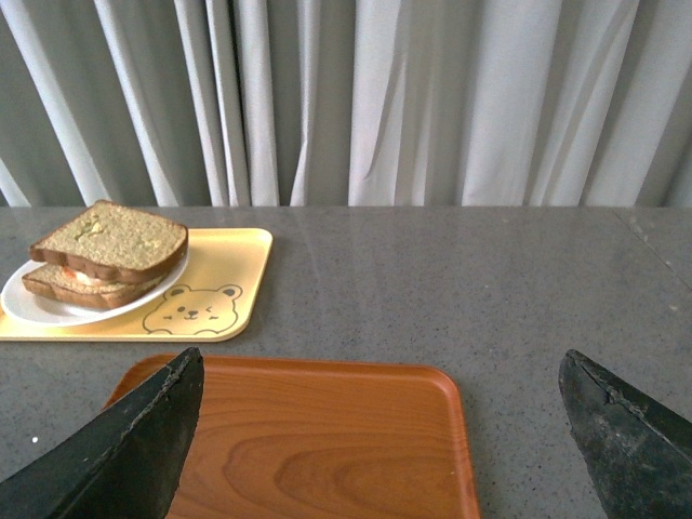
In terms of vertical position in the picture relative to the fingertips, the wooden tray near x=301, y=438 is further down.
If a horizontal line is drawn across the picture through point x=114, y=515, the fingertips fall above it.
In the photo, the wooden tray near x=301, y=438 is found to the left of the gripper.
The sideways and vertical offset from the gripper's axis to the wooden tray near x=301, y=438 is 4.5 cm left and 22.8 cm down.
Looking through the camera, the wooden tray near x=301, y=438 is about 35.0 cm away.
